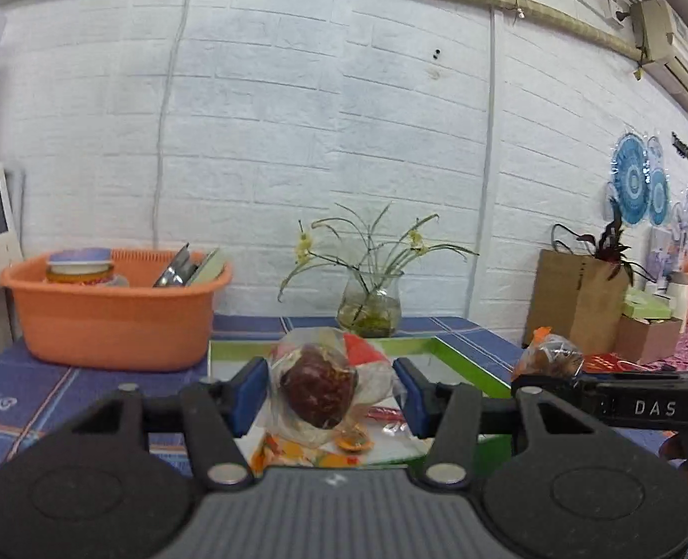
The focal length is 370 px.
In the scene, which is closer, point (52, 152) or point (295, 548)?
point (295, 548)

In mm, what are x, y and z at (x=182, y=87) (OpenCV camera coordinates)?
(-287, -342, 555)

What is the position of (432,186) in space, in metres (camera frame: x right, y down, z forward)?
(0.182, -0.191, 0.739)

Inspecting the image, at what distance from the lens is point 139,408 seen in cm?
7.9

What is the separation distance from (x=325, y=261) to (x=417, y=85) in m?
0.407

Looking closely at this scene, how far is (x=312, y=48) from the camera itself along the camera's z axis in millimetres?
603

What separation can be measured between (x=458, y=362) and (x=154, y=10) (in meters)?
0.777

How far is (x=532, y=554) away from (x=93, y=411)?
0.096 meters

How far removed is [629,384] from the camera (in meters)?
0.127

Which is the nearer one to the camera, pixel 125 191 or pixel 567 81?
pixel 125 191

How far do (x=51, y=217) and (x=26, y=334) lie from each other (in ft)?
0.967

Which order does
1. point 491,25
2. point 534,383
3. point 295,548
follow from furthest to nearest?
1. point 491,25
2. point 534,383
3. point 295,548

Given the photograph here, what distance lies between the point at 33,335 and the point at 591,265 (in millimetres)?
1047

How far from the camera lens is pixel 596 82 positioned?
0.816 m

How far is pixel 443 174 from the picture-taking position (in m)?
0.740

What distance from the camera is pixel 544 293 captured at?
84.5cm

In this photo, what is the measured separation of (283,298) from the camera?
2.302 feet

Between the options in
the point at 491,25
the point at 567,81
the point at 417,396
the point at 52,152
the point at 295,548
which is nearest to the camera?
the point at 295,548

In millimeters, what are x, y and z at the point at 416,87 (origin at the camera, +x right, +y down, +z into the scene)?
(148, -391, 678)

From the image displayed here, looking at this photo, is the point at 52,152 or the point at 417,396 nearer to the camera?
the point at 417,396

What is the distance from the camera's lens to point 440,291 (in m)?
0.800

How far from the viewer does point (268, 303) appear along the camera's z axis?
27.36 inches

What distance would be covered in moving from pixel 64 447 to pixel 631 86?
151.1cm
